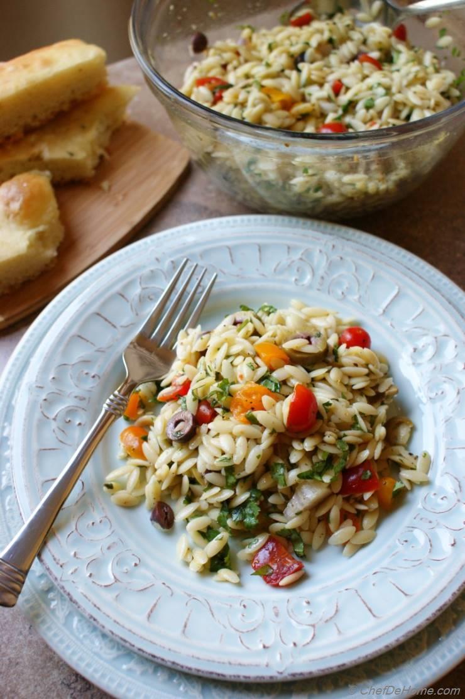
Input: How far back from the lens is the orzo pasta salad at (x=269, y=444)? (in cm)
Output: 50.5
Input: So how far is the orzo pasta salad at (x=269, y=444) from the spot at pixel (x=140, y=212)? (in cm)
Output: 26.3
Input: Who is nearer to the camera, the fork tine at (x=181, y=314) or the spot at pixel (x=140, y=212)?
Output: fork tine at (x=181, y=314)
Input: Give the depth of the spot at pixel (x=71, y=474) relative to the camera. (in cm)
Output: 51.1
Input: depth from camera for the spot at pixel (x=52, y=598)
(in cm)
Output: 49.0
Input: Range to the red cherry tomato at (x=275, y=561)? (in cm)
Output: 49.8
Input: Checking: how far is the green olive at (x=311, y=351) from my camera right now? (in cm)
Output: 53.9
